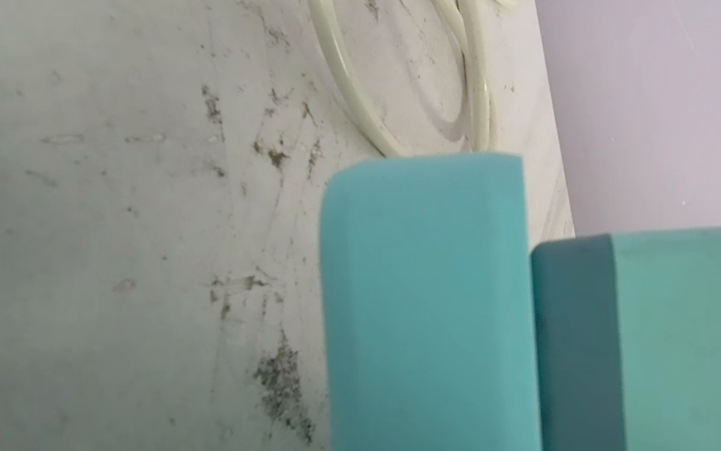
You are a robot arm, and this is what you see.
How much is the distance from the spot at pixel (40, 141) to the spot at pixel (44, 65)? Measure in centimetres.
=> 1.4 cm
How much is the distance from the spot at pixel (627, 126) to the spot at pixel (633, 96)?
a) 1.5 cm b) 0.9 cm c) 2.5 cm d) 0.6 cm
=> c
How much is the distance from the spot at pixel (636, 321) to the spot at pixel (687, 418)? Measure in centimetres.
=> 1.4 cm
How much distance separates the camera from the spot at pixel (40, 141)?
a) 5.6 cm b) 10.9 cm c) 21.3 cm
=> b
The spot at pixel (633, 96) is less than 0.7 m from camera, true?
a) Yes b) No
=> a
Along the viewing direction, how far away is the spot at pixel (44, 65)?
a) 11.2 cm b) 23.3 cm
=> a
